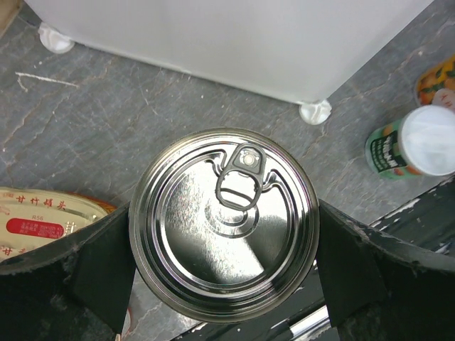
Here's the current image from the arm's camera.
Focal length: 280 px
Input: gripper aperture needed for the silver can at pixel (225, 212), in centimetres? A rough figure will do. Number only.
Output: 8
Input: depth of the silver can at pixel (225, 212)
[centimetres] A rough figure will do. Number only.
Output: 12
